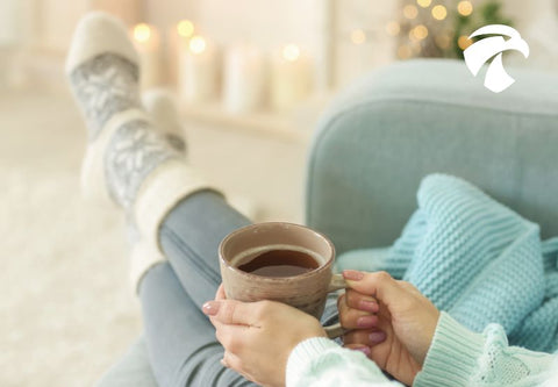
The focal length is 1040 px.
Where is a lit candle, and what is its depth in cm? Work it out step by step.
Position in the image: (198, 71)
Edges: (197, 102), (200, 36)
Span in pixels = √((200 - 197)² + (102 - 36)²) = 66 px
Real span ≈ 12.9 cm
Depth = focal length × real span / span in pixels = 1040 × 12.9 / 66 = 203.3 cm
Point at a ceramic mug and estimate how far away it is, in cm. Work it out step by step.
Position in the image: (280, 286)
Edges: (220, 245), (344, 287)
Span in pixels = √((344 - 220)² + (287 - 245)²) = 131 px
Real span ≈ 10.5 cm
Depth = focal length × real span / span in pixels = 1040 × 10.5 / 131 = 83.4 cm
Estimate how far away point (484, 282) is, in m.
0.983
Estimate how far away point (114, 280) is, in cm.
144.0
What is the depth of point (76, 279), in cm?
143.9
